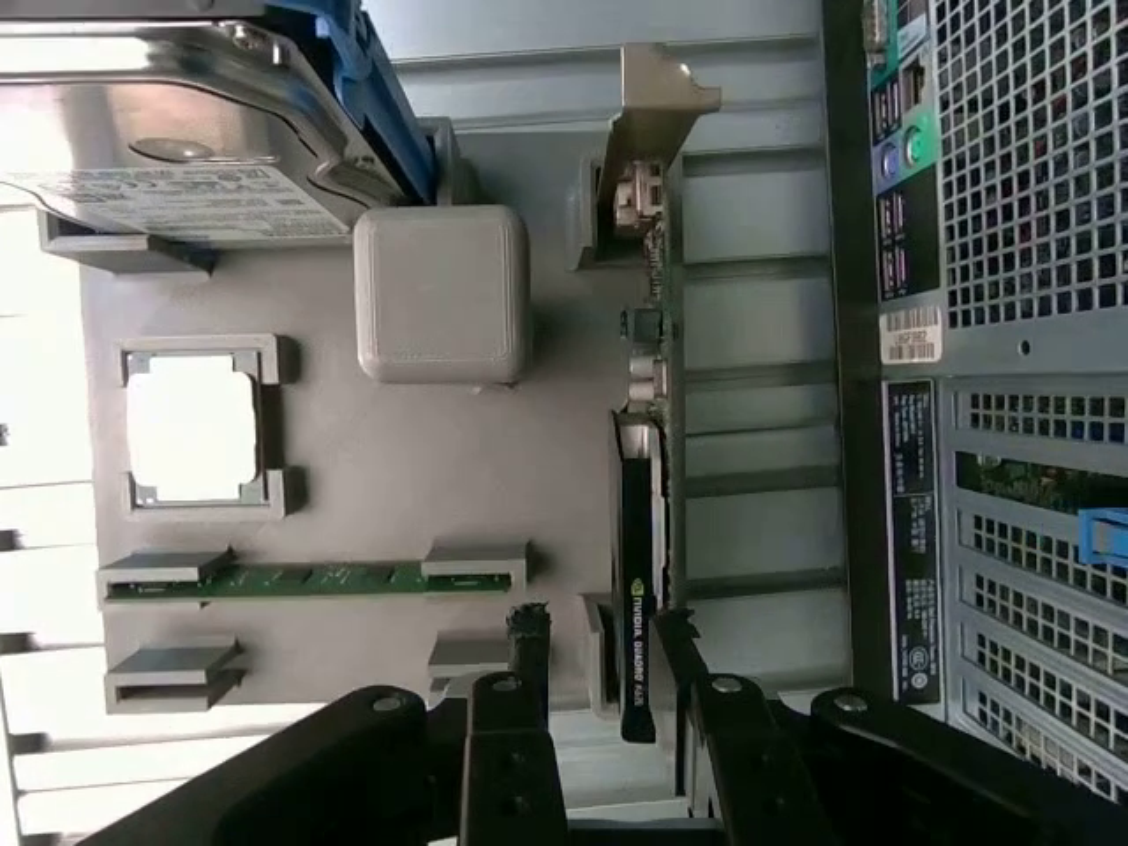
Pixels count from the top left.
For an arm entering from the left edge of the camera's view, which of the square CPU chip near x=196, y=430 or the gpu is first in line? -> the square CPU chip
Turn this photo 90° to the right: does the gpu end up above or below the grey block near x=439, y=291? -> below
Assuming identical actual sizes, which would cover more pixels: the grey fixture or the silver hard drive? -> the silver hard drive
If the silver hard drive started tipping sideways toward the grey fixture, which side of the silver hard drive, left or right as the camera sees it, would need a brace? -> right
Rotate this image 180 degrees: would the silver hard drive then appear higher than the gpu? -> no
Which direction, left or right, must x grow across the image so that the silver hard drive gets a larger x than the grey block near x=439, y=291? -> left
